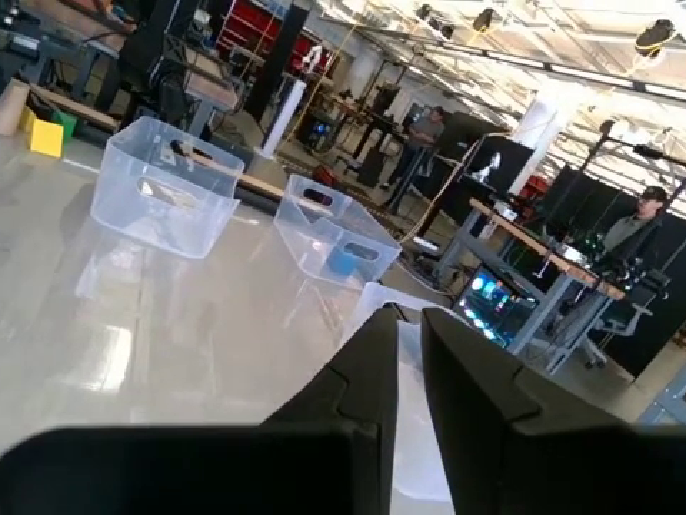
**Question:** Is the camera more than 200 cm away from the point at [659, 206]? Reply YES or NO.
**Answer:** YES.

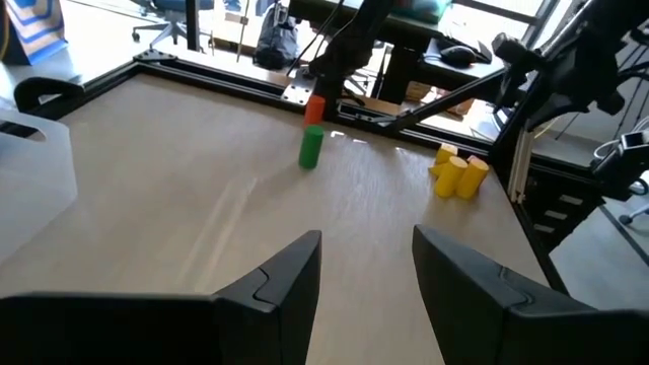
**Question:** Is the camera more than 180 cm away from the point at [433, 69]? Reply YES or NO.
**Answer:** NO.

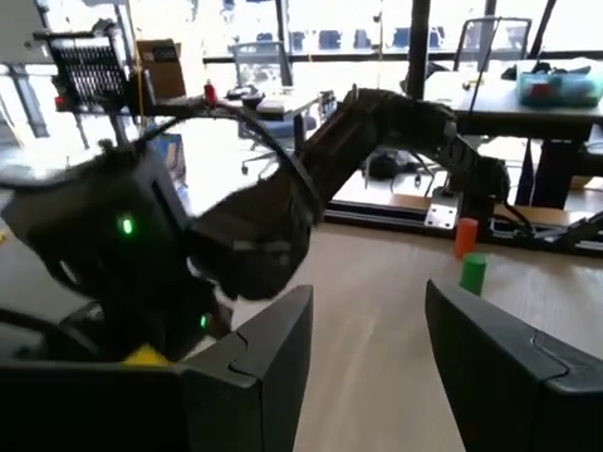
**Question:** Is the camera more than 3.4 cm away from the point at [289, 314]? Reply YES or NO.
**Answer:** YES.

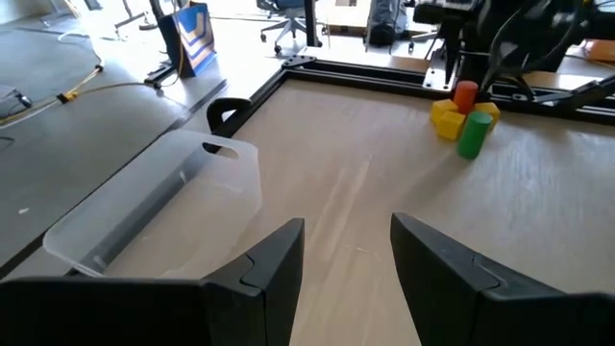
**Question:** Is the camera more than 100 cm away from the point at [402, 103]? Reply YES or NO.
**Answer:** NO.

